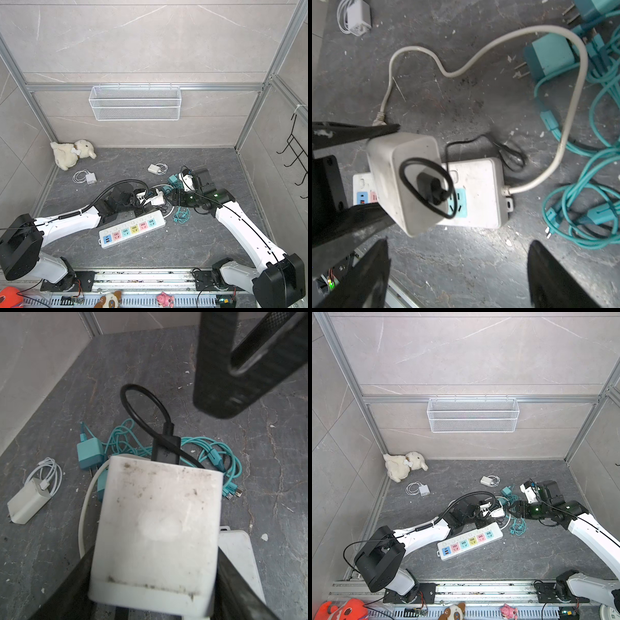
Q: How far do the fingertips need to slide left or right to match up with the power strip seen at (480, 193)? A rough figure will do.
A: 3 cm right
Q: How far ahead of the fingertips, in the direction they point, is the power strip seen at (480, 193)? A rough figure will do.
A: 13 cm
